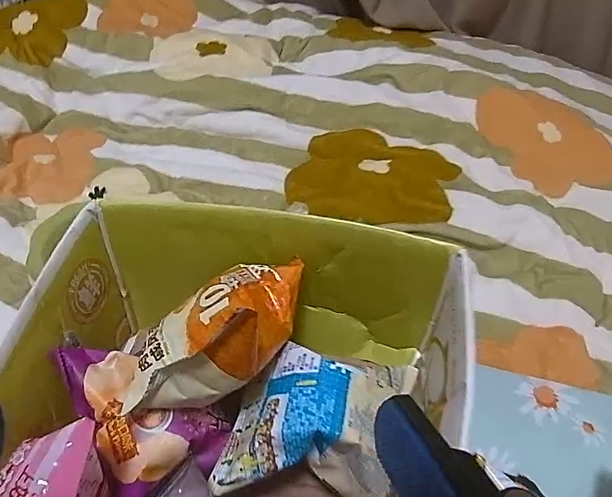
Query: What distance separates the green-and-white striped quilt located at <262, 114> from the camera? Give it in cm. Return JSON.
Result: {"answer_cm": 83.1}
Query: is the point at <386, 132> closer than 55 cm to the camera
Return JSON.
Result: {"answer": false}
Query: Guess how far the point at <479, 195> is from the lens. Give it in cm. Return JSON.
Result: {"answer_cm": 70.4}
